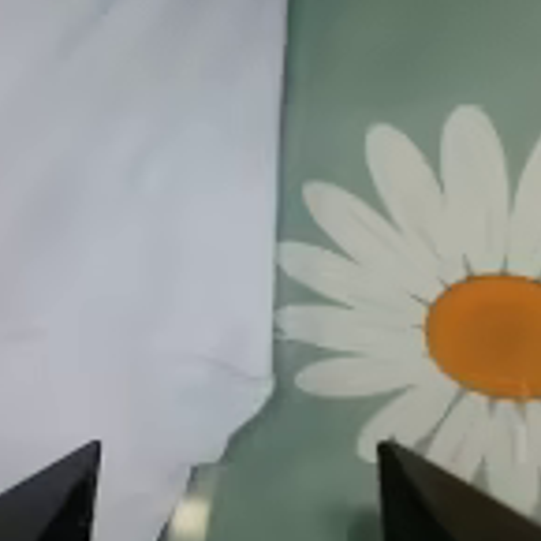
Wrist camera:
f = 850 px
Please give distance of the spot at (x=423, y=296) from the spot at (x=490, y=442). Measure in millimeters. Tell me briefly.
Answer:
~47mm
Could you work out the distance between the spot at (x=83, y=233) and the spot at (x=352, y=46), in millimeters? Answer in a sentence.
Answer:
It's about 98mm.
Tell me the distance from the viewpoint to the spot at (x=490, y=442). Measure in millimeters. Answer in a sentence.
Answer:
The depth is 226mm.
